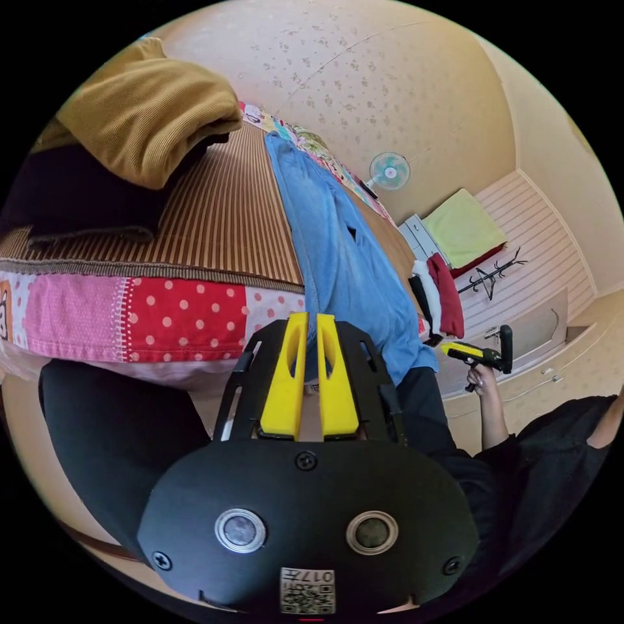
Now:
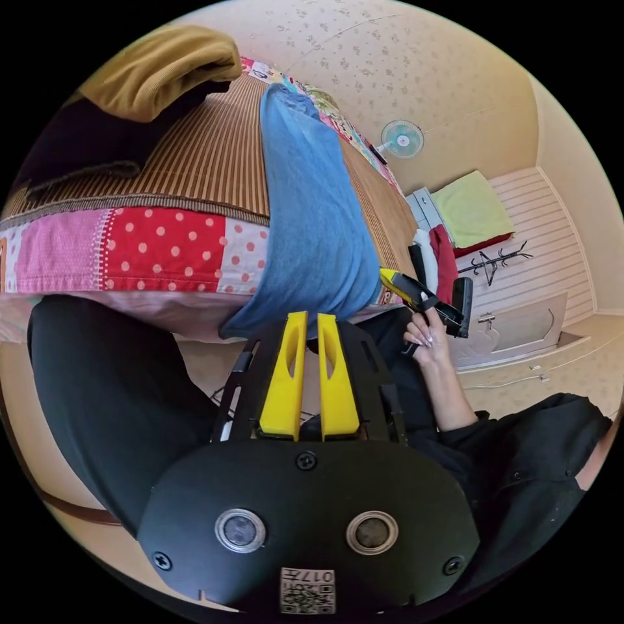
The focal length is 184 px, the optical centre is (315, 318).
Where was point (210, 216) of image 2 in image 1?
[230, 286]
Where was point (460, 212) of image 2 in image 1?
[452, 233]
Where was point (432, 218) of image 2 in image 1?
[426, 244]
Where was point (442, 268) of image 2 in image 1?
[444, 295]
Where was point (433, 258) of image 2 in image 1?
[433, 287]
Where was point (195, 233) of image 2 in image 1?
[218, 304]
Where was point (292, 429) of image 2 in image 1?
on the gripper
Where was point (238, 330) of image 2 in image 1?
hidden
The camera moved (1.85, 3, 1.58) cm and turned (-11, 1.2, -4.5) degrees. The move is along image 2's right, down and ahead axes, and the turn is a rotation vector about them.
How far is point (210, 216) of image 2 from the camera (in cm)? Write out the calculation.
In image 1: (230, 286)
Lens distortion: too large to triangulate
Depth by eye ~ 15.5 cm
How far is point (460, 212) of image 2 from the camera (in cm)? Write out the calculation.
In image 1: (452, 233)
Lens distortion: too large to triangulate
Depth by eye ~ 158.0 cm
